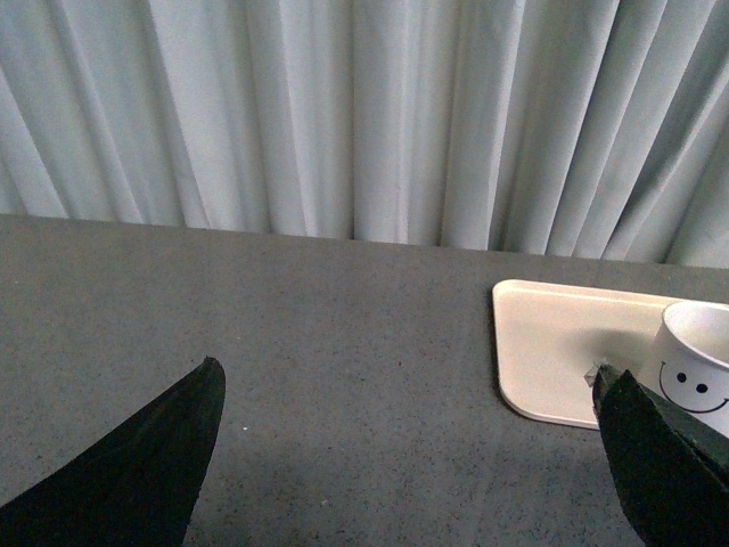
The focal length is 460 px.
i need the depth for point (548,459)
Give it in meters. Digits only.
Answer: 0.355
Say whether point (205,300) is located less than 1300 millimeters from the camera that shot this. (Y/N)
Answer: Y.
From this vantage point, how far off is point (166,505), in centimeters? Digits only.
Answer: 7.8
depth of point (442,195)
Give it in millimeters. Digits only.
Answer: 666
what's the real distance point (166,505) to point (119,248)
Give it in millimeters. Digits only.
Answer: 673
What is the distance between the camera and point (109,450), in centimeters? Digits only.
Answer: 7.1
